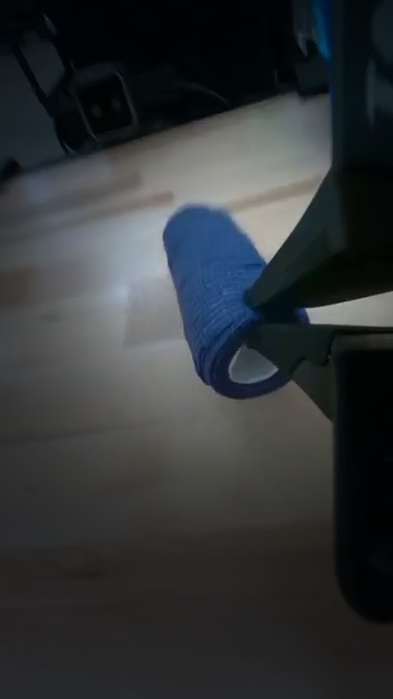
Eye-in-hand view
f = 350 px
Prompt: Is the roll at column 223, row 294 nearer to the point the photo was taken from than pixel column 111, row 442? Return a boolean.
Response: True

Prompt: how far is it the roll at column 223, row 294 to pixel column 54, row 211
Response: Approx. 23.9 cm.

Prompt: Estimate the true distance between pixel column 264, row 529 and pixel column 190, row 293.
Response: Approx. 8.7 cm.

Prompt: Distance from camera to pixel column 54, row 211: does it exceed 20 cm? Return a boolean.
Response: True

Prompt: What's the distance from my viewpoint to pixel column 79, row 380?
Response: Approx. 18.2 cm.

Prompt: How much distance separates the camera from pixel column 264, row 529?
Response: Approx. 12.2 cm.

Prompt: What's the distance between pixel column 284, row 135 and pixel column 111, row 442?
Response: Approx. 25.4 cm.

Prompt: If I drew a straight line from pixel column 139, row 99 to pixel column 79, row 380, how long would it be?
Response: Approx. 25.7 cm.

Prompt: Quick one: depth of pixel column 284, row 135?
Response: Approx. 26.8 cm.

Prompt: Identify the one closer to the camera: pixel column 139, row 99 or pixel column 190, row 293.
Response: Pixel column 190, row 293.

